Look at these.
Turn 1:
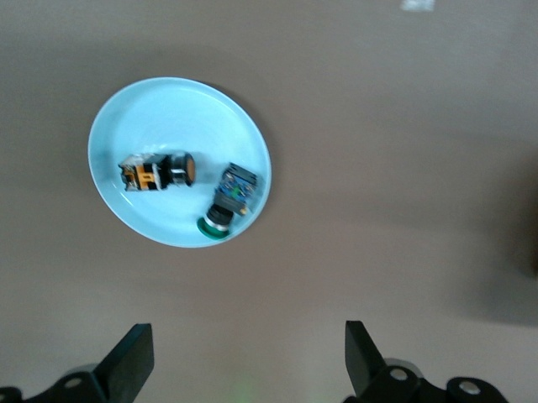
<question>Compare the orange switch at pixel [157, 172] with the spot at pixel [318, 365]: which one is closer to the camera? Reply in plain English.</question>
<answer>Between the spot at pixel [318, 365] and the orange switch at pixel [157, 172], the nearer to the camera turns out to be the orange switch at pixel [157, 172].</answer>
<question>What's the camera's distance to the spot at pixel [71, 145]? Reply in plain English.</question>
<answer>The spot at pixel [71, 145] is at a depth of 34.1cm.</answer>
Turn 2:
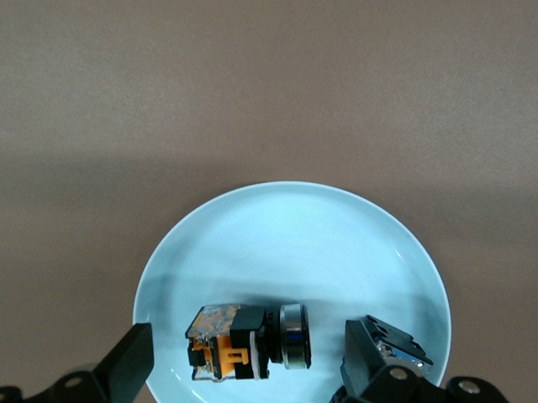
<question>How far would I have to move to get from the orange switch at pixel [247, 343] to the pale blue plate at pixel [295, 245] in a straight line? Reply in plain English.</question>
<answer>Between the orange switch at pixel [247, 343] and the pale blue plate at pixel [295, 245], the distance is 6.2cm.</answer>
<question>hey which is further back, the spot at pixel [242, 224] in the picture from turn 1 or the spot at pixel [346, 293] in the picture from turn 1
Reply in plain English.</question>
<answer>Seen from the camera, of the spot at pixel [242, 224] in the picture from turn 1 and the spot at pixel [346, 293] in the picture from turn 1 the further one is the spot at pixel [346, 293] in the picture from turn 1.</answer>
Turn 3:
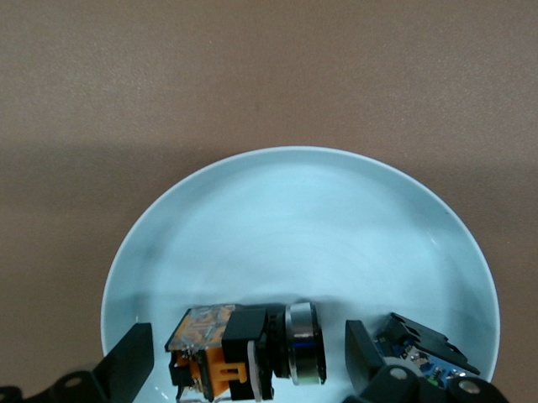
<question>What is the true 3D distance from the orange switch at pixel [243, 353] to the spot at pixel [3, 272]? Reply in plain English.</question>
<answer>As the crow flies, the orange switch at pixel [243, 353] to the spot at pixel [3, 272] is 13.9cm.</answer>
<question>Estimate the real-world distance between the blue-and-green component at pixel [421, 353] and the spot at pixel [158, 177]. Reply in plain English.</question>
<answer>The distance of the blue-and-green component at pixel [421, 353] from the spot at pixel [158, 177] is about 14.5cm.</answer>
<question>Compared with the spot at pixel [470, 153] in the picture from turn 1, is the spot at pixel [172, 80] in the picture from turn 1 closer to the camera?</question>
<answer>yep</answer>
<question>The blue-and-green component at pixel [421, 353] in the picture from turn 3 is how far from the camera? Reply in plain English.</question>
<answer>Seen from the camera, the blue-and-green component at pixel [421, 353] in the picture from turn 3 lies at a depth of 14.1cm.</answer>
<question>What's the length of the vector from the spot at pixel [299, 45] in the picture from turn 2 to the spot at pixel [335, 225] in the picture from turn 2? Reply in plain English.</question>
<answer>A string stretched from the spot at pixel [299, 45] in the picture from turn 2 to the spot at pixel [335, 225] in the picture from turn 2 would measure 10.5cm.</answer>
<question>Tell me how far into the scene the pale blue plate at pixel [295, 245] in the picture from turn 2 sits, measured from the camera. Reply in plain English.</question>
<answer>The depth of the pale blue plate at pixel [295, 245] in the picture from turn 2 is 19.8cm.</answer>
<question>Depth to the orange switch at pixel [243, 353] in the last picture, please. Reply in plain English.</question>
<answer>Looking through the camera, the orange switch at pixel [243, 353] in the last picture is about 13.4cm away.</answer>
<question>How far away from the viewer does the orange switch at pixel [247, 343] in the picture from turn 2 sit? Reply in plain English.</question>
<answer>Looking through the camera, the orange switch at pixel [247, 343] in the picture from turn 2 is about 17.2cm away.</answer>
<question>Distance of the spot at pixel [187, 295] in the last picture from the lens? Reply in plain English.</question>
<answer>The spot at pixel [187, 295] in the last picture has a depth from the camera of 16.8cm.</answer>
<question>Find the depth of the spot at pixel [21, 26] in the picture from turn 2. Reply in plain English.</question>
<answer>The distance between the lens and the spot at pixel [21, 26] in the picture from turn 2 is 18.8cm.</answer>
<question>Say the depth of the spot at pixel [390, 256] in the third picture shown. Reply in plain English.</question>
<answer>From the lens, the spot at pixel [390, 256] in the third picture shown is about 15.9cm away.</answer>
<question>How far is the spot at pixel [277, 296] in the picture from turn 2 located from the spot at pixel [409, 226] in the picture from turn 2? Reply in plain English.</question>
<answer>The distance from the spot at pixel [277, 296] in the picture from turn 2 to the spot at pixel [409, 226] in the picture from turn 2 is 9.1cm.</answer>
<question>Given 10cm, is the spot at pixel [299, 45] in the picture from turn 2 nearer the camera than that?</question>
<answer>nope</answer>
